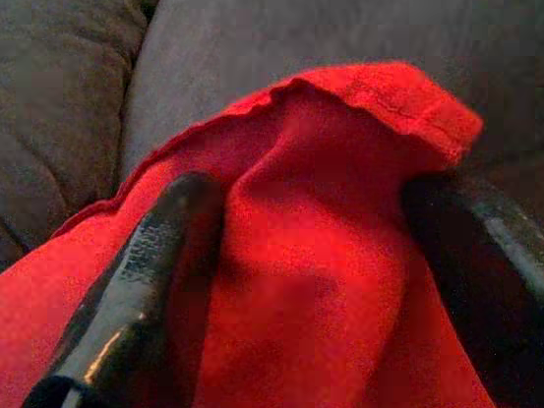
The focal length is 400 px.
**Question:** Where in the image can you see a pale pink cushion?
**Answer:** no pale pink cushion visible

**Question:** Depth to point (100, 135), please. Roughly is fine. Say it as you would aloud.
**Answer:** two hundred sixteen millimetres

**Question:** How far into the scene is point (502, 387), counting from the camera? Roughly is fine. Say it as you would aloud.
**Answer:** sixty-six millimetres

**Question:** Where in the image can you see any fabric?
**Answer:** (303, 286)

